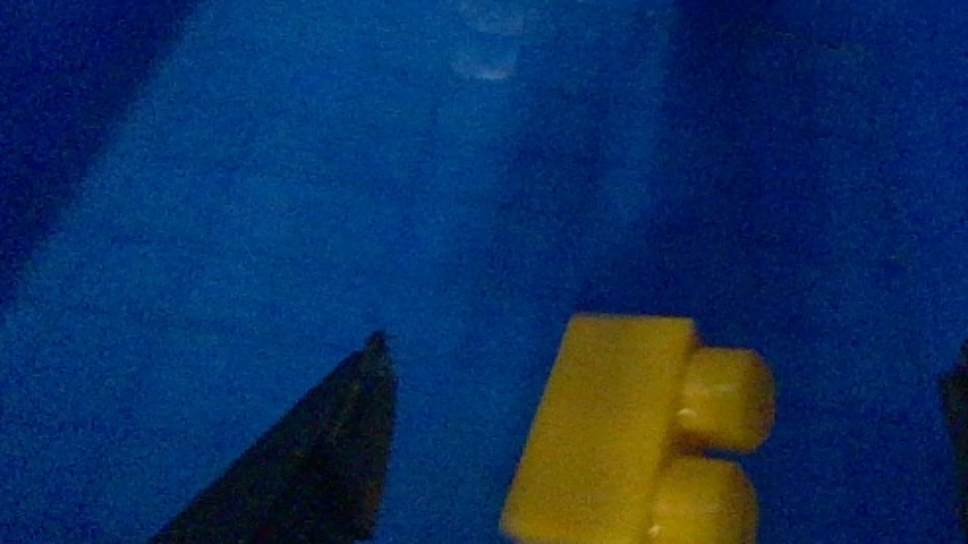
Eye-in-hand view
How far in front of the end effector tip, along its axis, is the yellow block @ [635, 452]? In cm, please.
5.7cm
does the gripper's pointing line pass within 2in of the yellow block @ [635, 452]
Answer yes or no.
no
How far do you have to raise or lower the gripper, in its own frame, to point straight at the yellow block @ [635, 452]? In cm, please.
down 7.6cm
